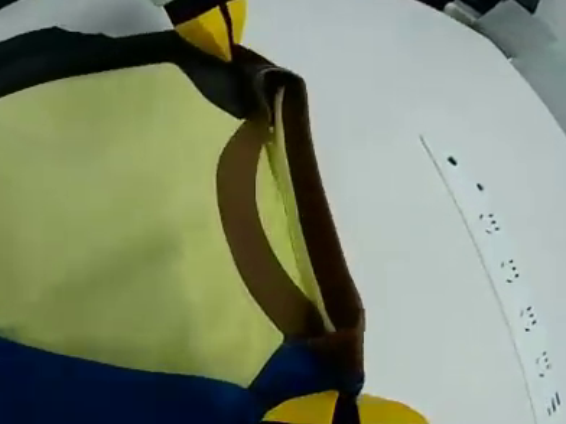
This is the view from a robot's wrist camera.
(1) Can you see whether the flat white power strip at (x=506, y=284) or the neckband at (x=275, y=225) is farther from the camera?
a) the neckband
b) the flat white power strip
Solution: b
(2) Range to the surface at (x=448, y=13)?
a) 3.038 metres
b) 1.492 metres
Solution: b
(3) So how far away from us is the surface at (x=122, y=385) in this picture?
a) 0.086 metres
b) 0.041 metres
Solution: a
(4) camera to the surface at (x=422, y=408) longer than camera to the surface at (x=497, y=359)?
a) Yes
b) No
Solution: b
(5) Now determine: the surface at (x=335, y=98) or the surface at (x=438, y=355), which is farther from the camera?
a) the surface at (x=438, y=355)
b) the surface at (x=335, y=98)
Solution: b
